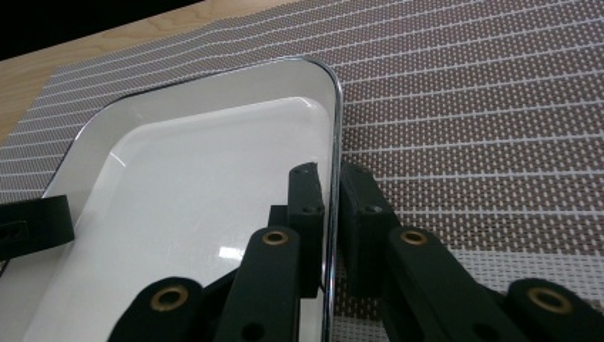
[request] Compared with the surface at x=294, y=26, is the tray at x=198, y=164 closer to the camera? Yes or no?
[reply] Yes
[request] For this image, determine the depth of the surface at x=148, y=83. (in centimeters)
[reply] The depth is 21 centimeters.
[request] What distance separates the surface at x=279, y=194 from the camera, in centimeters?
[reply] 11 centimeters or so.
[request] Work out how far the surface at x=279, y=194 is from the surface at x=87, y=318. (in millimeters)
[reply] I get 88 millimeters.
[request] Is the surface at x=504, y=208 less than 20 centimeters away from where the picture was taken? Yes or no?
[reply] Yes
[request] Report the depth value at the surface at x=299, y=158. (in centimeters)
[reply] It's about 11 centimeters away.
